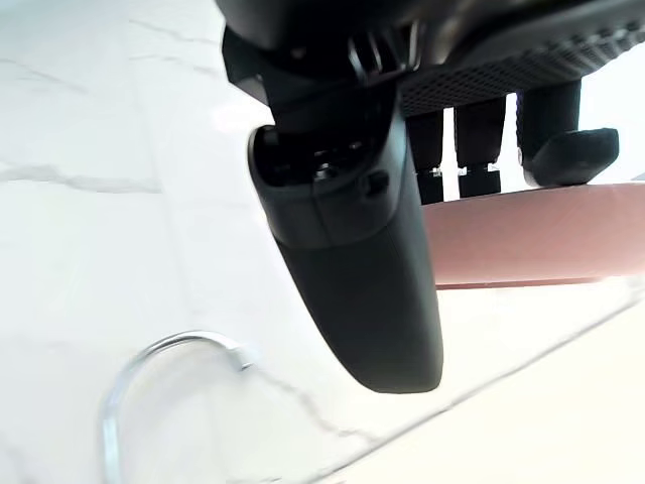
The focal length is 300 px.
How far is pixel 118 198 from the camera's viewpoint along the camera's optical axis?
0.493m

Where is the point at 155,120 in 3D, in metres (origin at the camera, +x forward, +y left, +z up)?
(0.542, 0.310, 0.224)

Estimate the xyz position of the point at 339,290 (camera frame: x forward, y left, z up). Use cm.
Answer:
(6.8, -0.2, -1.0)

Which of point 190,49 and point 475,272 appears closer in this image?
point 475,272

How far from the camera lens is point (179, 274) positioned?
508 mm

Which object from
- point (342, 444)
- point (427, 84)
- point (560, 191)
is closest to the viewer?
point (427, 84)

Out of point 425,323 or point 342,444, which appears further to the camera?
point 342,444

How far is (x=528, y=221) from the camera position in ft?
0.457

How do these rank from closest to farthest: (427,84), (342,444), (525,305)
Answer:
(427,84)
(342,444)
(525,305)

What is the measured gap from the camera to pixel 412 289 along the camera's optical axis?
0.067 meters

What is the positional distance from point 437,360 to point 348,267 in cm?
4.6

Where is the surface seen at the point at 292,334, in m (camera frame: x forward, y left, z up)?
(0.530, 0.063, -0.154)

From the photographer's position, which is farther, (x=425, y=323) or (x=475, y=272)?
(x=475, y=272)

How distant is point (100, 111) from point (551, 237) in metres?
0.665

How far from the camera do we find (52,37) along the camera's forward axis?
500 mm

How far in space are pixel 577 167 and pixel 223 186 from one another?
535 millimetres

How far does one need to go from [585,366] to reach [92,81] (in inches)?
42.86

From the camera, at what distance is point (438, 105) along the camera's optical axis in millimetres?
64

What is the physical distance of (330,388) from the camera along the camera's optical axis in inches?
20.02

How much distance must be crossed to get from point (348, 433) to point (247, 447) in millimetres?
156

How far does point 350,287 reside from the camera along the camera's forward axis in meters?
0.067

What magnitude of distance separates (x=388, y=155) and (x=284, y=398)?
1.695 feet

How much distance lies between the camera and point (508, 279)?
156 mm
